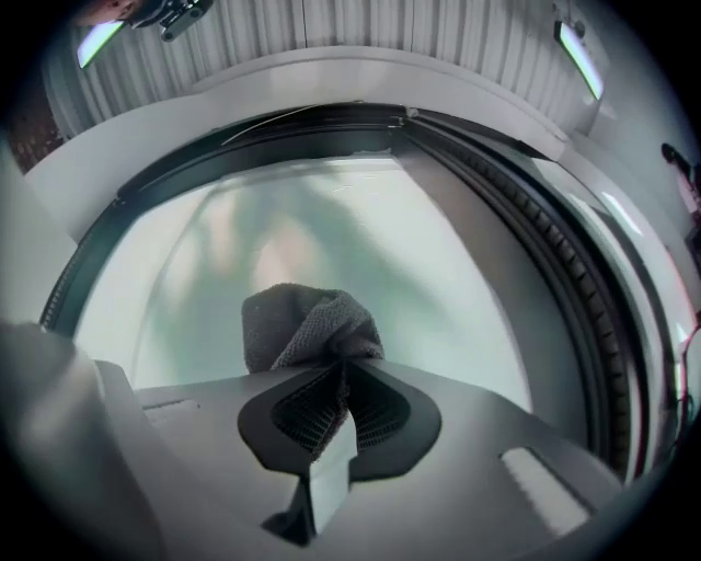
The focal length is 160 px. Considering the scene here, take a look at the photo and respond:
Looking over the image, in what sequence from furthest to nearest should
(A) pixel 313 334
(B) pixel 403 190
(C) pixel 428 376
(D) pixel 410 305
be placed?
(B) pixel 403 190 → (D) pixel 410 305 → (A) pixel 313 334 → (C) pixel 428 376

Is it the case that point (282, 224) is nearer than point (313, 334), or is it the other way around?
point (313, 334)

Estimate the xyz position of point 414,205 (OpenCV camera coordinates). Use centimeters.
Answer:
(9.6, -10.3, 21.7)

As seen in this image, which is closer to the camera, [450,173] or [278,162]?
[450,173]

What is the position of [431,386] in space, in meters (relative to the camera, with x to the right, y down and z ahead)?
(0.039, 0.051, 0.064)

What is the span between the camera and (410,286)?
0.15 meters

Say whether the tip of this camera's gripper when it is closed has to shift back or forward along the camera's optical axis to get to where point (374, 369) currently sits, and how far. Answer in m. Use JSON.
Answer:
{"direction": "back", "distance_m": 0.025}

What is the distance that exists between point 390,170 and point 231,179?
350 mm

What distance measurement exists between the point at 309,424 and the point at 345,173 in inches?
13.35

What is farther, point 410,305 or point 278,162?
point 278,162

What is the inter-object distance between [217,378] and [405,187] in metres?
0.34

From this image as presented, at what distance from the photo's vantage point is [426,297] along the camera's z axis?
0.14 m

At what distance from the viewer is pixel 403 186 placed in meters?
0.25

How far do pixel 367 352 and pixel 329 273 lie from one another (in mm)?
81

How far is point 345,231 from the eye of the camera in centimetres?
18.8

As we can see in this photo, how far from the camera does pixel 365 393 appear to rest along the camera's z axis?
3.23 inches

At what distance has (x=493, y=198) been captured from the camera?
0.12 m

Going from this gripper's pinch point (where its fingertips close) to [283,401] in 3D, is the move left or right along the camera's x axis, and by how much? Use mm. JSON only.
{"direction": "left", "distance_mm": 20}

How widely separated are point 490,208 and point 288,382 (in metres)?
0.22

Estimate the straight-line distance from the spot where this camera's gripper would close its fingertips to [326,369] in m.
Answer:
0.02

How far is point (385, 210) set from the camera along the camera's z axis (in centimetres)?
20.9

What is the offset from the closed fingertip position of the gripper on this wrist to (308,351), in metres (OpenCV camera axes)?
(-0.018, -0.006, -0.008)

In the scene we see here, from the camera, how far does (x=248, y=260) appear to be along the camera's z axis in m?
0.17

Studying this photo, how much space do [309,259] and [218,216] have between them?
19.8 centimetres

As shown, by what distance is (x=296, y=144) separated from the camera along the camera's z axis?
0.957 ft

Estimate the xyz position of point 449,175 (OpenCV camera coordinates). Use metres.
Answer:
(0.136, -0.136, 0.181)

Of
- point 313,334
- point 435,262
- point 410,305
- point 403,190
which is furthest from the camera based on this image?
point 403,190
